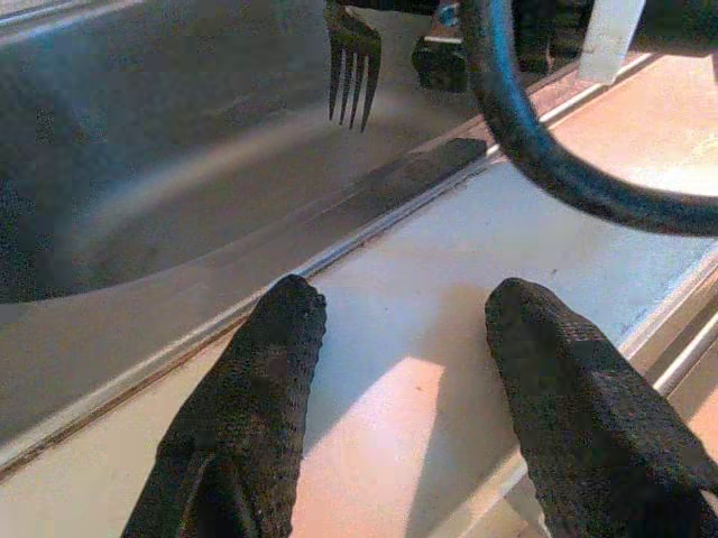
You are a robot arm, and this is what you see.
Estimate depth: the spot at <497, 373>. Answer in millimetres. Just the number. 102
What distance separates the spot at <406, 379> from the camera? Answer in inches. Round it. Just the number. 4
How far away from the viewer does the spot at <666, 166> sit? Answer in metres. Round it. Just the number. 0.15
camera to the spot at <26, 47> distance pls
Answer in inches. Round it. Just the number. 13
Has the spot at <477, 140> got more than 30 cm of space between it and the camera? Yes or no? No.
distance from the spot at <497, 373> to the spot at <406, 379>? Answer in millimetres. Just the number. 21
